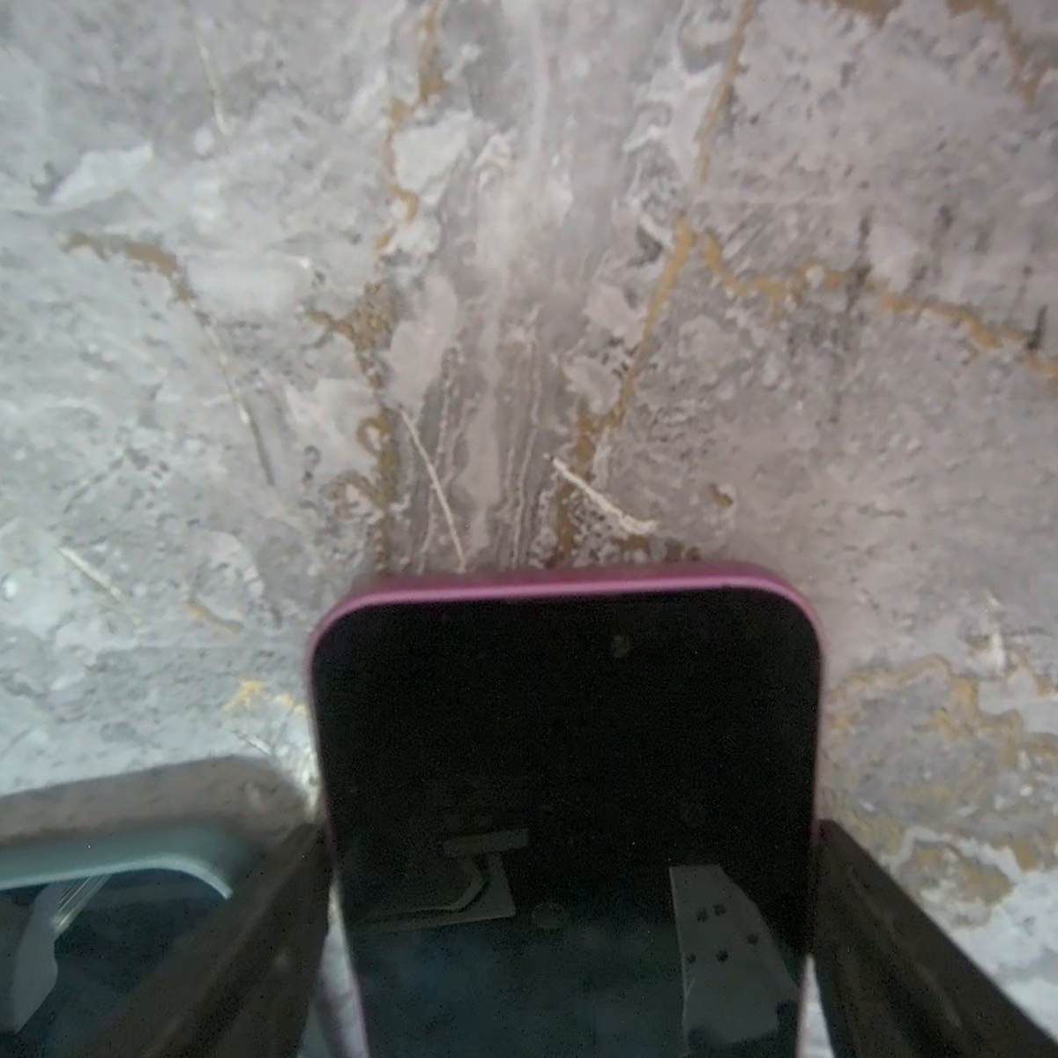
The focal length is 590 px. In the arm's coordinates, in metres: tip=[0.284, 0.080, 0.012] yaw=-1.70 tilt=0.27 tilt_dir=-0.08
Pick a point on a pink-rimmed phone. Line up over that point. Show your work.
Pink-rimmed phone: pixel (564, 733)
Going straight down, the gripper lands at: (557, 856)
Error right in the picture ≈ 0.001 m
Error up in the picture ≈ 0.023 m
Picture right, in the arm's axes = (cos(yaw), sin(yaw)) = (cos(-1.70), sin(-1.70)) = (-0.129, -0.992)
Picture up, in the arm's axes = (-sin(yaw), cos(yaw)) = (0.992, -0.129)
Move = error right · picture right + error up · picture up = 0.001 · (-0.129, -0.992) + 0.023 · (0.992, -0.129) = (0.023, -0.004) m
New position = tip + move = (0.284, 0.080) + (0.023, -0.004) = (0.307, 0.076) m
Length of the move = √(0.023² + (-0.004)²) = 0.023 m
Lined up already (within 0.02 m)? 0.023 ≥ 0.02, so no
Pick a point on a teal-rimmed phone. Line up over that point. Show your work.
Teal-rimmed phone: pixel (16, 915)
Going straight down, the gripper lands at: (557, 856)
Error right in the picture ≈ -0.081 m
Error up in the picture ≈ -0.005 m
Picture right, in the arm's axes = (cos(yaw), sin(yaw)) = (cos(-1.70), sin(-1.70)) = (-0.129, -0.992)
Picture up, in the arm's axes = (-sin(yaw), cos(yaw)) = (0.992, -0.129)
Move = error right · picture right + error up · picture up = -0.081 · (-0.129, -0.992) + (-0.005) · (0.992, -0.129) = (0.005, 0.081) m
New position = tip + move = (0.284, 0.080) + (0.005, 0.081) = (0.289, 0.161) m
Length of the move = √(0.005² + 0.081²) = 0.081 m
Lined up already (within 0.02 m)? 0.081 ≥ 0.02, so no
